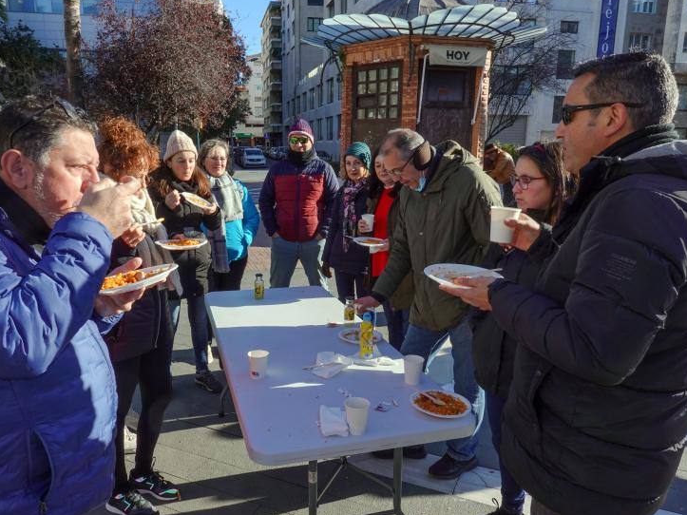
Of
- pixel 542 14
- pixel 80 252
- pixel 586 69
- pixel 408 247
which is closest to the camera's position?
pixel 80 252

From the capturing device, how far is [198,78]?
46.5 ft

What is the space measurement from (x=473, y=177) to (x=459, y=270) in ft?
2.45

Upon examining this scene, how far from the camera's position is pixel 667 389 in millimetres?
1336

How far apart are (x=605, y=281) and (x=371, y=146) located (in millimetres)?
11110

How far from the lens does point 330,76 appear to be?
111ft

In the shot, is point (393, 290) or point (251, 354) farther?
point (393, 290)

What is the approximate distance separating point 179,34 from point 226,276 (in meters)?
11.9

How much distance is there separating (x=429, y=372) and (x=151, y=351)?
2.38 meters

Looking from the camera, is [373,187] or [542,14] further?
[542,14]

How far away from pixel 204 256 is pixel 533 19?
49.1 feet

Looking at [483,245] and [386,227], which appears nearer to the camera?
[483,245]

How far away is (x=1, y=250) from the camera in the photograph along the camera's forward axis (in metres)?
1.21

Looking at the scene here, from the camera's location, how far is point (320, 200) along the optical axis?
5.16 meters

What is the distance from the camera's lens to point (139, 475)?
273 cm

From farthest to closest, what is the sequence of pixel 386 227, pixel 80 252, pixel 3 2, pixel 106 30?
pixel 3 2 → pixel 106 30 → pixel 386 227 → pixel 80 252

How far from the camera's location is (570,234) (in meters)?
1.44

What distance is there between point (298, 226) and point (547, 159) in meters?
2.98

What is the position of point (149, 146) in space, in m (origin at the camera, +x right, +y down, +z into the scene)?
(-1.16, -0.66, 2.83)

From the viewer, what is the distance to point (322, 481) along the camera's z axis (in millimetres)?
2925

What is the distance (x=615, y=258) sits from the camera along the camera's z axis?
3.90ft

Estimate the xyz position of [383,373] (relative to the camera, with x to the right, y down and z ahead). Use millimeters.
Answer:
(193, 567, 2336)

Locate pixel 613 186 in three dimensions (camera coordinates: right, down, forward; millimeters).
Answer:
(719, -189, 1289)
